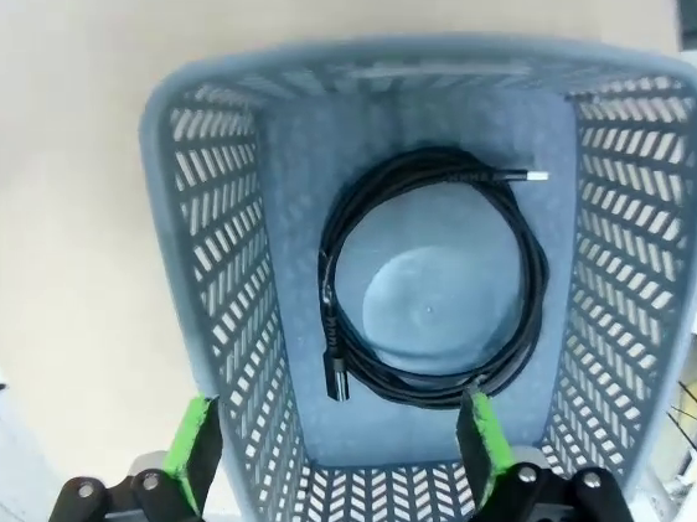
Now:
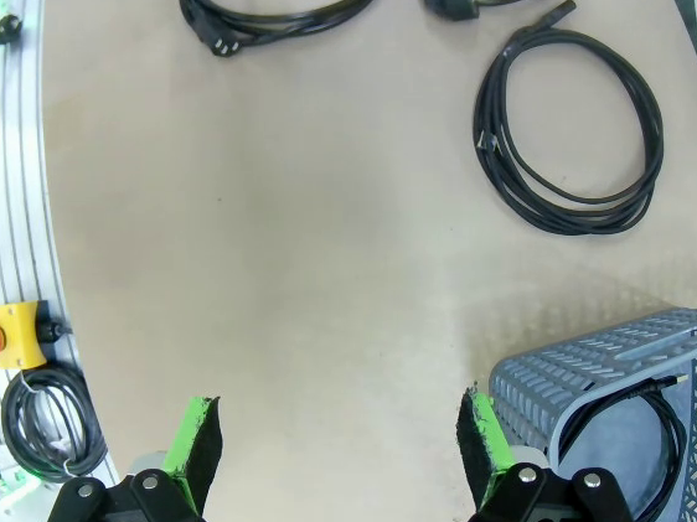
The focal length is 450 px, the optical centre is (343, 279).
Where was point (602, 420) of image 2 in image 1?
[417, 212]
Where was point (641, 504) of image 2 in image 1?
[488, 355]
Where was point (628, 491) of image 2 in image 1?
[464, 329]
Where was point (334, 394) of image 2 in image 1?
[97, 134]
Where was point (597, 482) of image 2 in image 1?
on the gripper
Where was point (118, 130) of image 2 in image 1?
out of view
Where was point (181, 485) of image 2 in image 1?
on the gripper
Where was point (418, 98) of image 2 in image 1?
out of view
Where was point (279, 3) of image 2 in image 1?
out of view
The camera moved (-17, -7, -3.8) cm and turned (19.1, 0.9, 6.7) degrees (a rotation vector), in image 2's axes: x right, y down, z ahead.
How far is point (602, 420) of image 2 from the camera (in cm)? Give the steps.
In image 1: (417, 212)
Lens distortion: too large to triangulate
Depth ≈ 31.3 cm
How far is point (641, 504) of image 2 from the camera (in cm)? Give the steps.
In image 1: (488, 355)
Lens distortion: too large to triangulate
Depth ≈ 32.0 cm
